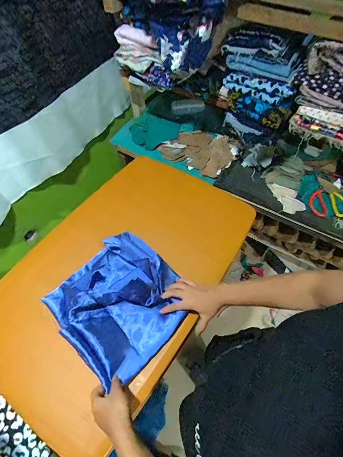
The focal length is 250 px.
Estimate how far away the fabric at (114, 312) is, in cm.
59.3
